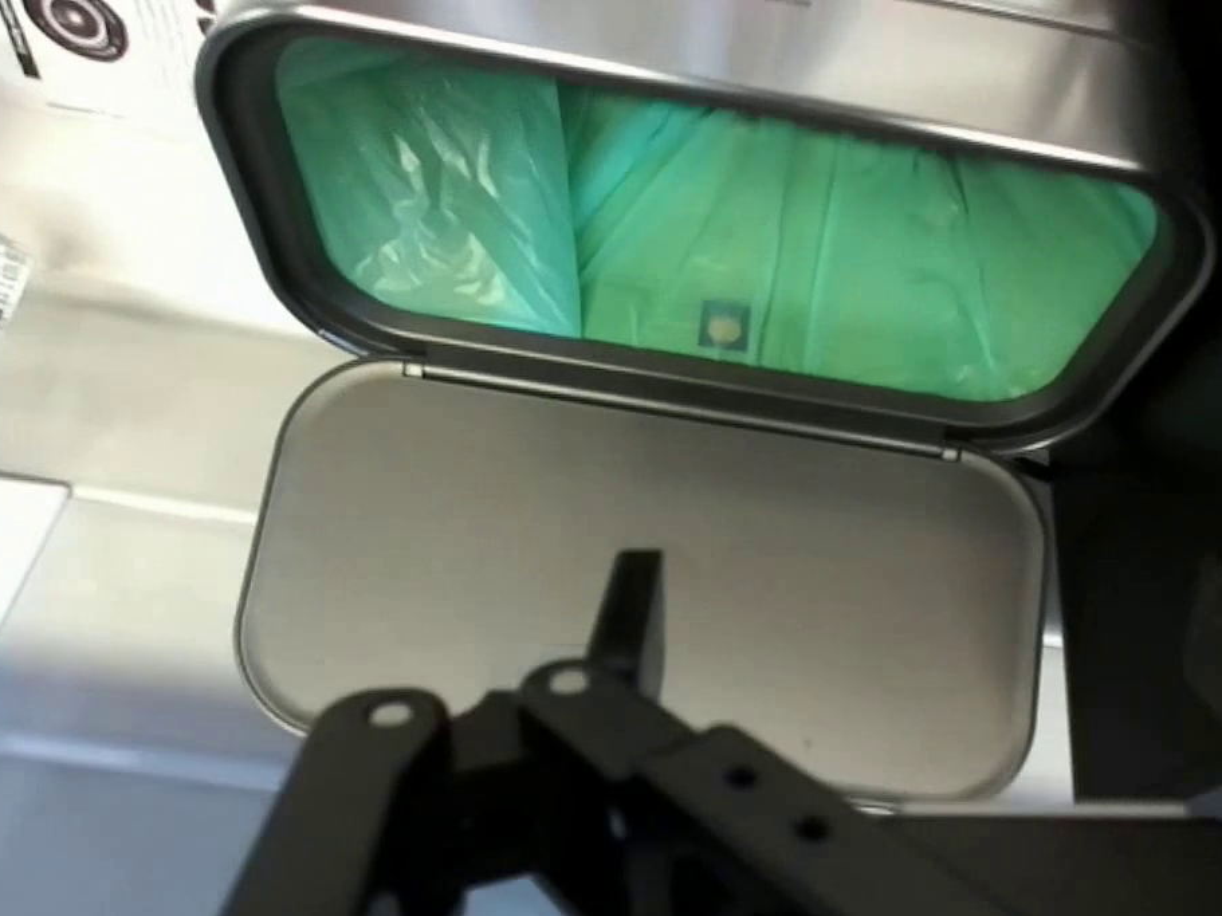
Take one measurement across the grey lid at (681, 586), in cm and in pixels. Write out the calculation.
Real size ≈ 23.1 cm
Endpoints: (251, 536), (1041, 628)
Apparent size = sqrt((1041 - 251)^2 + (628 - 536)^2) = 795 px
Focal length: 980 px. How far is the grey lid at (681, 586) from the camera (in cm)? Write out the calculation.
Depth = focal length * real size / apparent size = 980 * 23.1 / 795 = 28.5 cm
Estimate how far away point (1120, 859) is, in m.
0.09
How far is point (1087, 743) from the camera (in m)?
0.28
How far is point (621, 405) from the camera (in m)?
0.30
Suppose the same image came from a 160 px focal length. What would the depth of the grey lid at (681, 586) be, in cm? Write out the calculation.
Depth = focal length * real size / apparent size = 160 * 23.1 / 795 = 4.6 cm
